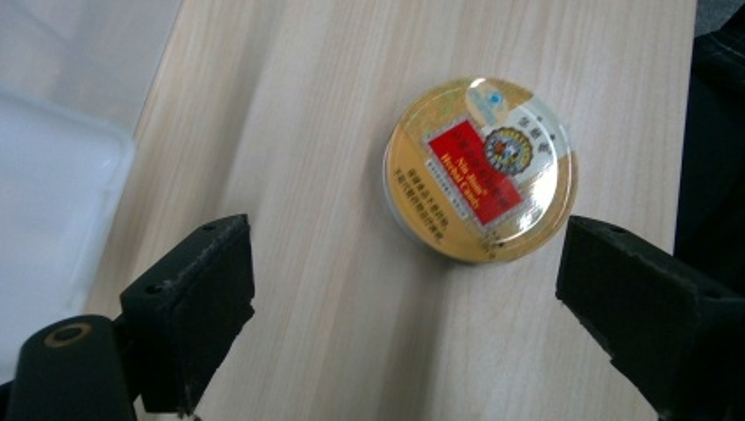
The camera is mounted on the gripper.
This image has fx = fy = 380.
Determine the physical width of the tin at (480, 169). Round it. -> Roughly 7cm.
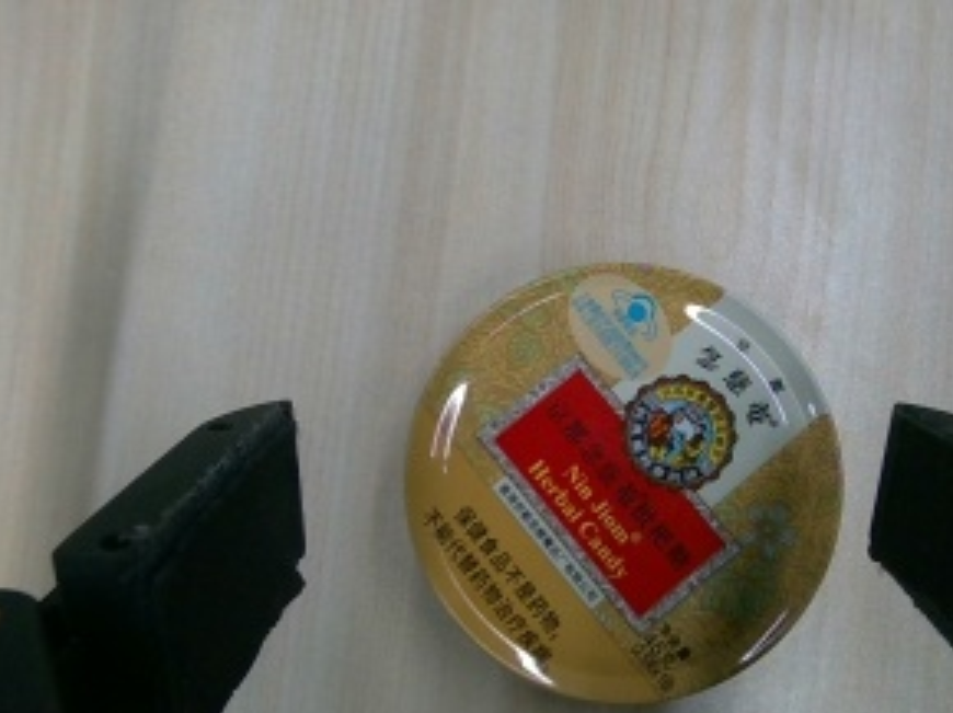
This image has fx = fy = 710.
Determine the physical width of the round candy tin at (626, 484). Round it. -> Roughly 7cm.
